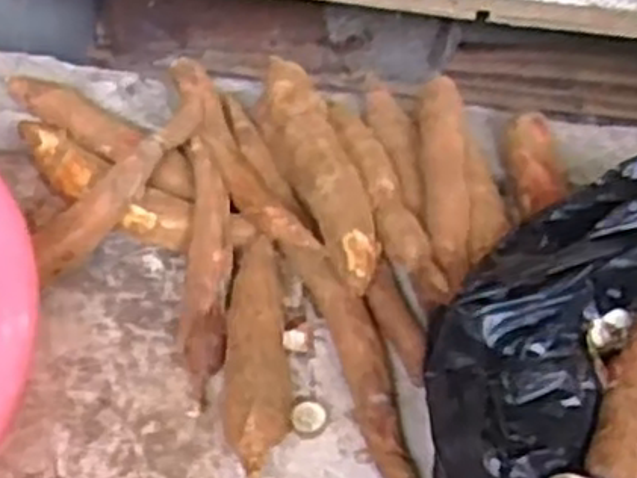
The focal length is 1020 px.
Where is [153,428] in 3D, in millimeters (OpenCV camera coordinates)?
(-99, 113, 597)

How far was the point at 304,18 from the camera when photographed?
1.569 meters

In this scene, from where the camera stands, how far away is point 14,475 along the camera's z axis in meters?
0.564

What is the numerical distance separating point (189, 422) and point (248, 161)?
20.3 cm

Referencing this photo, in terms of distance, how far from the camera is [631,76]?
1747 millimetres

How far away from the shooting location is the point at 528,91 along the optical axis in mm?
1773

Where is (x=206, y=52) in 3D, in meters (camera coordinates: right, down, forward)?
(-0.180, -0.292, 1.608)

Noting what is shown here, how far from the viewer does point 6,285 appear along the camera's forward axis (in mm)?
522

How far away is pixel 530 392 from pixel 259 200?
0.687 feet

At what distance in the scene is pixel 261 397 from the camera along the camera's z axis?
0.573 m

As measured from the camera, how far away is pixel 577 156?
806 millimetres

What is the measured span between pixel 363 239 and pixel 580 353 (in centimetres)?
14.7

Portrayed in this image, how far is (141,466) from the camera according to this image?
0.578 m

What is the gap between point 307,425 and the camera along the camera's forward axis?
60.7cm

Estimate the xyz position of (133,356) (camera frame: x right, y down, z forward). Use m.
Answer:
(-0.117, 0.074, 0.632)
